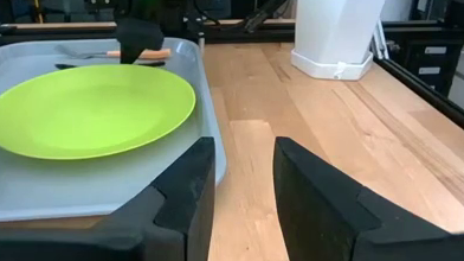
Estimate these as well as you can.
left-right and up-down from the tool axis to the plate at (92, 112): Left 15.5 centimetres; down 13.6 centimetres.
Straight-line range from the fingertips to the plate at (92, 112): 40.0 centimetres.
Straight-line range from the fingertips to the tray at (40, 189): 30.0 centimetres.
